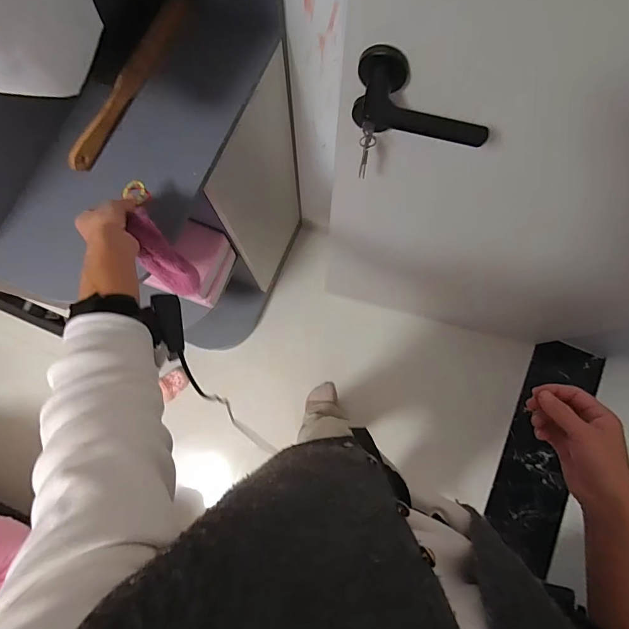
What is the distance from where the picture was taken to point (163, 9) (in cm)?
56.3

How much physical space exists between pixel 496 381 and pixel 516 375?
2.62 inches

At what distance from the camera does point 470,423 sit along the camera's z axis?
1300 mm

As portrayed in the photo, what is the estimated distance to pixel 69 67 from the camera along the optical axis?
0.37 meters

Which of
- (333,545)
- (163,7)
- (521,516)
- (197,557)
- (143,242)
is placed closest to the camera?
(197,557)

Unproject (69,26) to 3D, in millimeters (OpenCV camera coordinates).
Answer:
(-237, -279, 363)

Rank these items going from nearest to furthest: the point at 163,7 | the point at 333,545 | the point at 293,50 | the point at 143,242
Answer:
1. the point at 333,545
2. the point at 143,242
3. the point at 163,7
4. the point at 293,50

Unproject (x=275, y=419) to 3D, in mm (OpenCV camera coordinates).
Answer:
(-147, 392, 1403)

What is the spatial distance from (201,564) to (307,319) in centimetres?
122.4

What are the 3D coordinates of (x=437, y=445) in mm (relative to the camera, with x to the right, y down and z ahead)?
(439, 467, 1333)

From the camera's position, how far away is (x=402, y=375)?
1.40 meters

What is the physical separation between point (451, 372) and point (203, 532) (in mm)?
1277

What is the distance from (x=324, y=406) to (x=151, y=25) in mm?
1067

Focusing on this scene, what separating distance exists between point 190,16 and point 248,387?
3.606 feet

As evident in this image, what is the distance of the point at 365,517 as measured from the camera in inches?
11.61

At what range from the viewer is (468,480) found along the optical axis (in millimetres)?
1262

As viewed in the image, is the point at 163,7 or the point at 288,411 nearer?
the point at 163,7

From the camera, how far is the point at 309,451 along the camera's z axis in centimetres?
47.9

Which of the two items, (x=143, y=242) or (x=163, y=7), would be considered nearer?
(x=143, y=242)

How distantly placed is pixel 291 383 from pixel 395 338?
425mm

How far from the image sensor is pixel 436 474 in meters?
1.31

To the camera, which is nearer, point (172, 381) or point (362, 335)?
point (172, 381)

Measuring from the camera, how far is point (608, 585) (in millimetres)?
329
